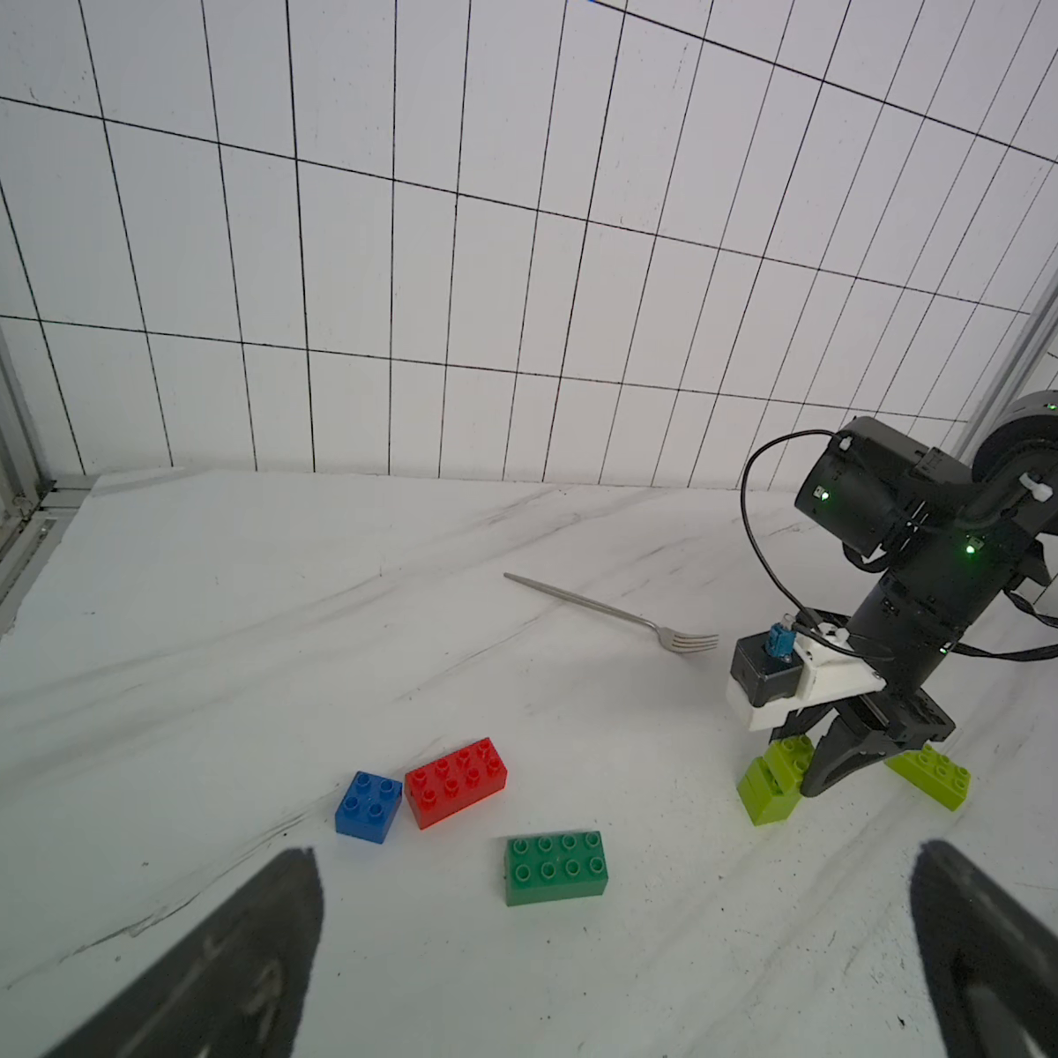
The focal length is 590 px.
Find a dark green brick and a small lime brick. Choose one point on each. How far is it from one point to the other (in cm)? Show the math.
Dark green brick: pixel (557, 865), depth ≈ 37.2 cm
Small lime brick: pixel (769, 787), depth ≈ 43.4 cm
Difference in the image plane ≈ 15.1 cm
Depth difference = 43.4 − 37.2 = 6.2 cm
Straight-line distance = √(difference in the image plane² + depth difference²) = √(15.1² + 6.2²) = 16.3 cm
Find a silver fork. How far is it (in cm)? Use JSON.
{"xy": [681, 641], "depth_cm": 56.8}
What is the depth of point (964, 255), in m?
0.766
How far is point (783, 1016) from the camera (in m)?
0.357
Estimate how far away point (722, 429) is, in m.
0.813
